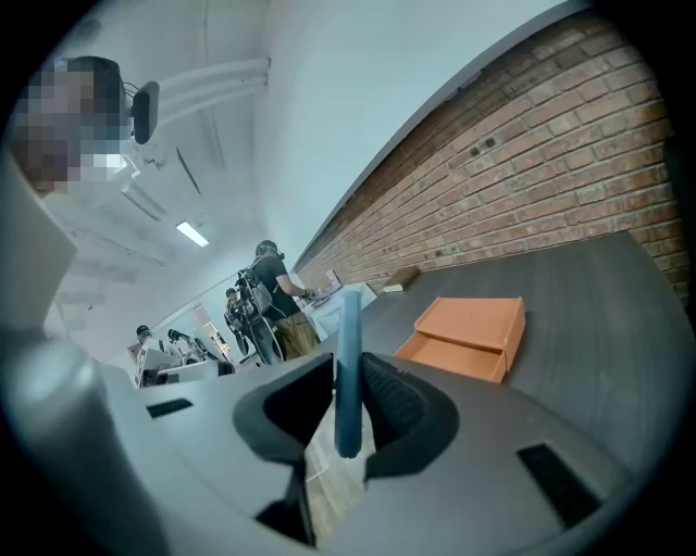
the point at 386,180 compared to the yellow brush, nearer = Not in the image
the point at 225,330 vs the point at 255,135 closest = The point at 255,135
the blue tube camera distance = 10.8 cm
